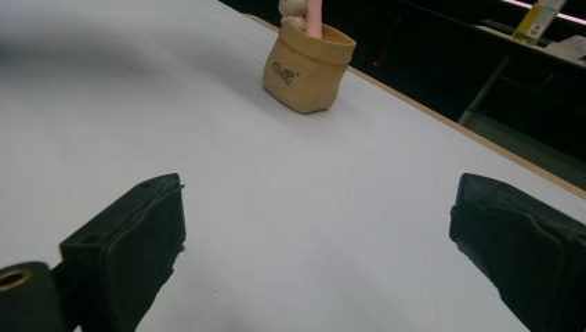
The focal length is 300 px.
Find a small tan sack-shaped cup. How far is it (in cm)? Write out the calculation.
Pixel: (306, 65)
Edges: (271, 52), (340, 80)
Size in pixels = √((340 - 271)² + (80 - 52)²) = 74 px
Physical size ≈ 7.7 cm
Distance from the camera = focal length · physical size / size in pixels = 300 · 7.7 / 74 = 31.2 cm
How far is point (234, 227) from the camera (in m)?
0.174
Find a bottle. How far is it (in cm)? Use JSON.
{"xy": [539, 17], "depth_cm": 101.0}
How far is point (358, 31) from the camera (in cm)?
183.0
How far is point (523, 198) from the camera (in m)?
0.074
